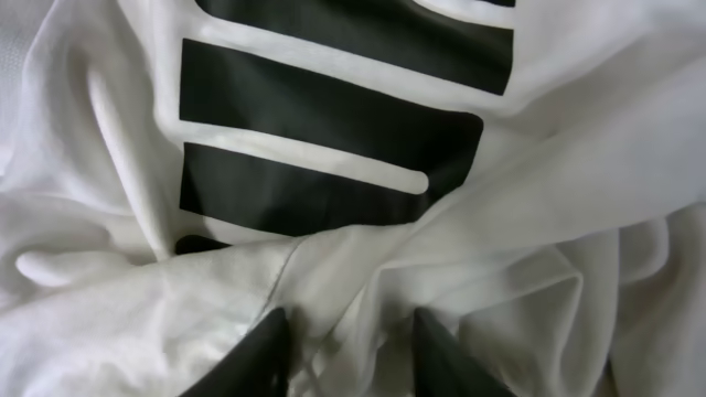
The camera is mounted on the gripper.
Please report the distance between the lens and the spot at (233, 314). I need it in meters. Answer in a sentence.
The distance from the camera to the spot at (233, 314) is 0.098 meters.

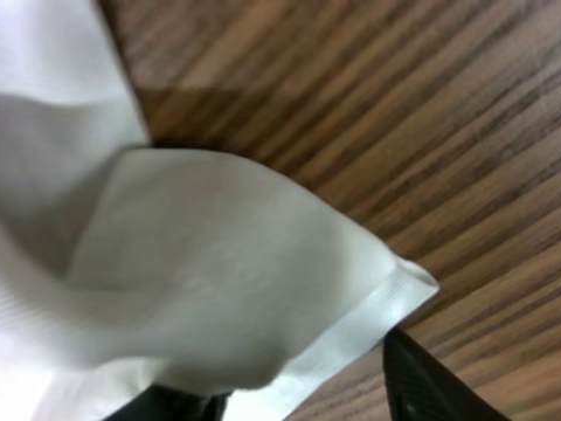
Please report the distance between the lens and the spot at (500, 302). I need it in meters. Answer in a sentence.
The distance from the camera to the spot at (500, 302) is 0.085 meters.

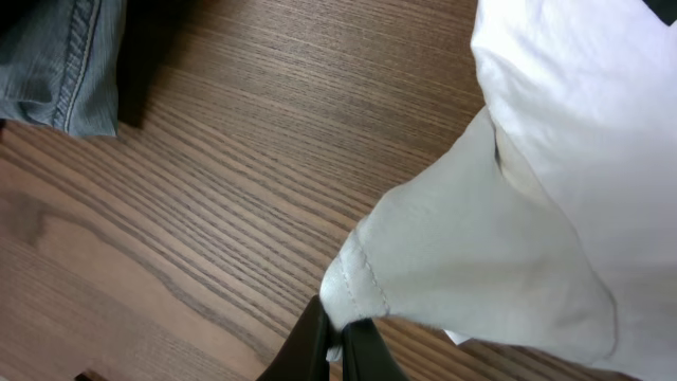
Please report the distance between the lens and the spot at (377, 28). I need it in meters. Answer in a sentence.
The distance from the camera to the spot at (377, 28) is 0.175 meters.

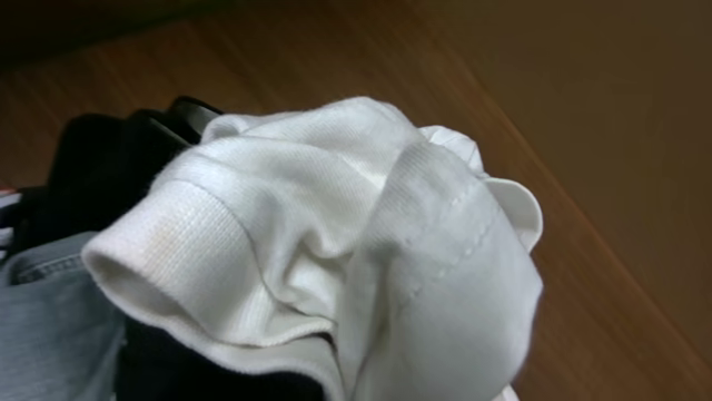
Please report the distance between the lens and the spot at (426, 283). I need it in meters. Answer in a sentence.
The distance from the camera to the spot at (426, 283) is 0.066 meters.

